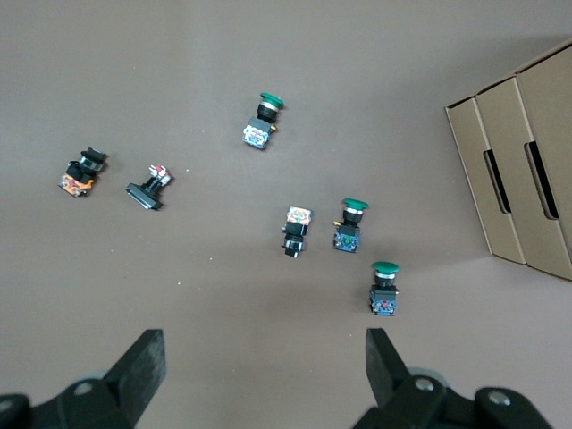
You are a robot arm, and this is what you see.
[request] What is the two-direction offset between the gripper axis and the cardboard box at (x=527, y=179)? In cm, please.
[reply] Right by 28.7 centimeters, up by 7.5 centimeters.
[request] Is the cardboard box at (x=527, y=179) still farther away than 10 centimeters along the line the tool tip is pointing? (Y/N)
[reply] Y.
